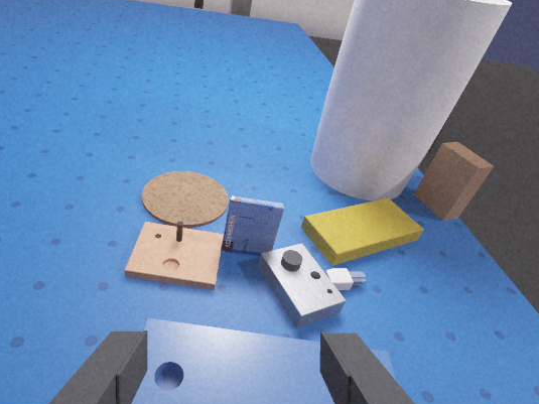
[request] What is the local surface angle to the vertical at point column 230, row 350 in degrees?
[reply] 90
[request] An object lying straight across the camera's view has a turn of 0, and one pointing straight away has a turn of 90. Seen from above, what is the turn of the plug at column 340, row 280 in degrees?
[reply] 13
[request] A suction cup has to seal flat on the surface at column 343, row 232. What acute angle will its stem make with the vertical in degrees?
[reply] 0
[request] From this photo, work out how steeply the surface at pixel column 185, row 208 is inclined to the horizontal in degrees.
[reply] 0
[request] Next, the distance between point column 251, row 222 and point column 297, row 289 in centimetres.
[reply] 7
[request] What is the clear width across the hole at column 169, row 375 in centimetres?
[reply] 2
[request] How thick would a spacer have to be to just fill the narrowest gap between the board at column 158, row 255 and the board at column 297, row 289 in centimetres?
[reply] 4
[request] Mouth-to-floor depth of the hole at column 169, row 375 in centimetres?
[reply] 1
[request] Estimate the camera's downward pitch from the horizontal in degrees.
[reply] 37
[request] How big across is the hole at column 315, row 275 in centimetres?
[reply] 1
